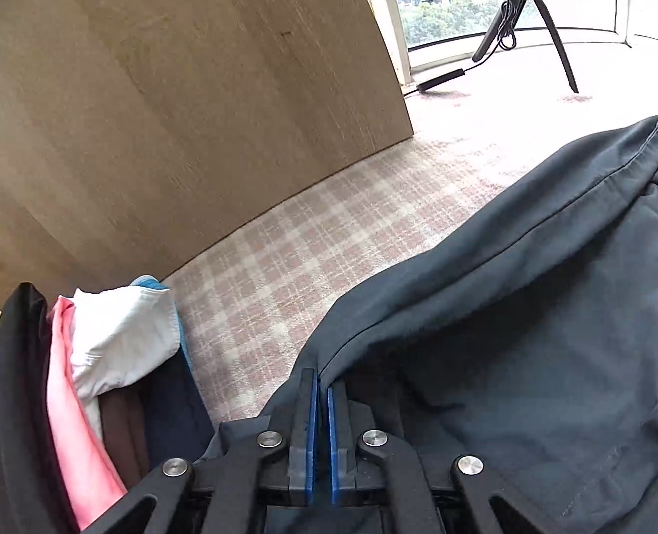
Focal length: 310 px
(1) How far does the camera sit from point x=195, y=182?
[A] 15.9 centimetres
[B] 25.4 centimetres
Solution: [B]
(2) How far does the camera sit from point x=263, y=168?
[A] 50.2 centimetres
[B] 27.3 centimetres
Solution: [B]
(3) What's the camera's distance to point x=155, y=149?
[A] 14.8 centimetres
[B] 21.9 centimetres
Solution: [B]
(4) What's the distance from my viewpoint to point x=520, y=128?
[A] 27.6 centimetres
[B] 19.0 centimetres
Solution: [A]
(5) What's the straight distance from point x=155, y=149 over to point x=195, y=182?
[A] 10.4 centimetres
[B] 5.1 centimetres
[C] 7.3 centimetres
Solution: [B]
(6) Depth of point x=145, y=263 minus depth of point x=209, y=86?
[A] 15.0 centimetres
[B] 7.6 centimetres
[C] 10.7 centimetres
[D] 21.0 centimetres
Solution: [B]
